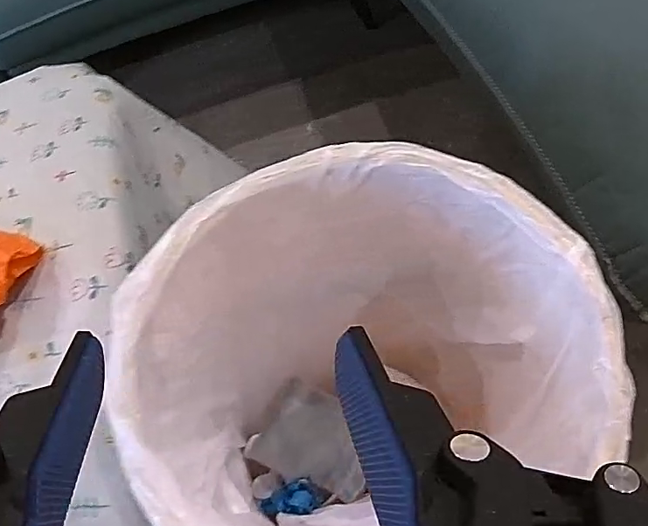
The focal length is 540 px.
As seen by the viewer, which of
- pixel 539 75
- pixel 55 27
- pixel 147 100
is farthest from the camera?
pixel 147 100

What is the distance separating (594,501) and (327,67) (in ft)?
3.374

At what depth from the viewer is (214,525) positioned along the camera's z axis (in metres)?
0.213

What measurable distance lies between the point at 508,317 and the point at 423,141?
62.9cm

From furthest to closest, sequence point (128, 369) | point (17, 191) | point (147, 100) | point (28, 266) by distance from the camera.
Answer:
point (147, 100)
point (17, 191)
point (28, 266)
point (128, 369)

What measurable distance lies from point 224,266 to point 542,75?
0.375m

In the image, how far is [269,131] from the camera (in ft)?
3.113

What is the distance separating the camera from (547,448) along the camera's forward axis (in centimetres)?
28.1

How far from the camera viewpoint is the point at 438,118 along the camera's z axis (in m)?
0.938

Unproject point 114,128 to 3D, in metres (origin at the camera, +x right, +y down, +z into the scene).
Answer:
(-0.156, -0.101, 0.377)

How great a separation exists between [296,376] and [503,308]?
0.573ft

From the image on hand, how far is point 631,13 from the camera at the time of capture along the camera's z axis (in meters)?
0.456

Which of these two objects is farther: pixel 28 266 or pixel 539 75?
pixel 539 75

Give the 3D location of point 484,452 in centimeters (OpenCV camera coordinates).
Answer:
(2.8, 3.2, 8.7)

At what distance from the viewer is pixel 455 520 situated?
0.256 ft

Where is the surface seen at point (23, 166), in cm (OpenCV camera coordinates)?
(-22.4, -7.1, 35.8)

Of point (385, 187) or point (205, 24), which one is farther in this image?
point (205, 24)

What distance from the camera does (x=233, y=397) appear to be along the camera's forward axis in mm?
372

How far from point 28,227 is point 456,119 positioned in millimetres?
786

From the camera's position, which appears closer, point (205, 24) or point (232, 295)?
point (232, 295)

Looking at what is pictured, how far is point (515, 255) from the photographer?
0.991 ft

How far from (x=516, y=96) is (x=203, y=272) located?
1.285 ft

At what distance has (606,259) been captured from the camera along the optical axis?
1.450 feet
